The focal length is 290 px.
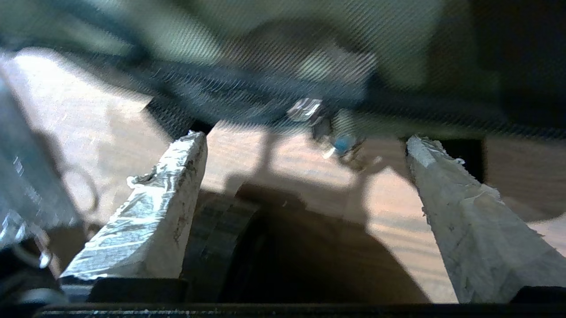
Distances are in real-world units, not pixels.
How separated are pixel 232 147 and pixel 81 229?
36.9 cm

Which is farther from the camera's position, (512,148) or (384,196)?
(384,196)

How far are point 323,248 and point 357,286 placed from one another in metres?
0.069

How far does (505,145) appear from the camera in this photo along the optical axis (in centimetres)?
23.6

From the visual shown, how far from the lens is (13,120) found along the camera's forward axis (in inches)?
15.80

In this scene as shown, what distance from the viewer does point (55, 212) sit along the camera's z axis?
1.590 ft

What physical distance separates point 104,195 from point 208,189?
0.194 metres

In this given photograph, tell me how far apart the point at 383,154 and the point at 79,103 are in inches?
15.28

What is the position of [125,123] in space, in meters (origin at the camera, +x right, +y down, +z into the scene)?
(-0.207, -0.048, 0.367)

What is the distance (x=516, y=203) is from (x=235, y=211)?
0.256m

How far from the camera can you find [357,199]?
30.7 centimetres

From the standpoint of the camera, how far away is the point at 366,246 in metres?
0.330

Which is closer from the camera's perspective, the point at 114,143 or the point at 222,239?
the point at 222,239

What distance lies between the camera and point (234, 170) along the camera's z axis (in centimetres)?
34.4

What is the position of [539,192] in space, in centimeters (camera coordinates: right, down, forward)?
(21.8, 2.7, 24.2)

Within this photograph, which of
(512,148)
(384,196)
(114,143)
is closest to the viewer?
(512,148)

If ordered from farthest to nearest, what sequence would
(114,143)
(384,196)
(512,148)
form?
(114,143), (384,196), (512,148)

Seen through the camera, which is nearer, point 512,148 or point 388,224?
point 512,148

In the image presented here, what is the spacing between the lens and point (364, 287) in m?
0.357

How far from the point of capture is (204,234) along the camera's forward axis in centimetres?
25.4

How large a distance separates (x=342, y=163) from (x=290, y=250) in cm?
14.0

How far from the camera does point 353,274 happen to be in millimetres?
352

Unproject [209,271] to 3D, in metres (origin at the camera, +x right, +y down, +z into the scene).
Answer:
(-0.062, 0.091, 0.235)
